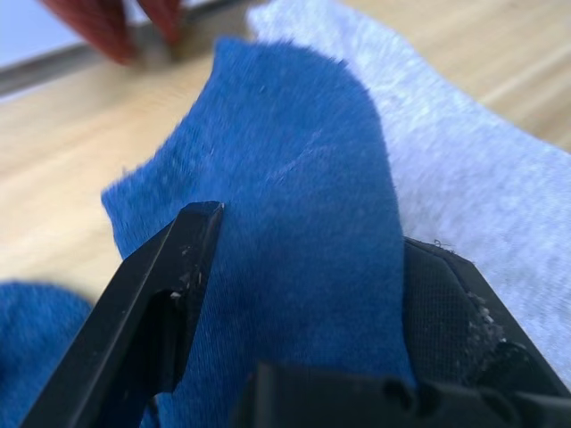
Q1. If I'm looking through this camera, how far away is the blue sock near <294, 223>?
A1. about 0.096m

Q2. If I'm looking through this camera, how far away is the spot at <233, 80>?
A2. about 0.124m

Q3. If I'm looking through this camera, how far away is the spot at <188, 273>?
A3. about 0.066m

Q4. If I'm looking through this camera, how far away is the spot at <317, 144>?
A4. about 0.107m

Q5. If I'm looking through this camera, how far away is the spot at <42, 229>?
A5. about 0.129m

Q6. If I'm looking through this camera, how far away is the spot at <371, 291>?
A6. about 0.087m

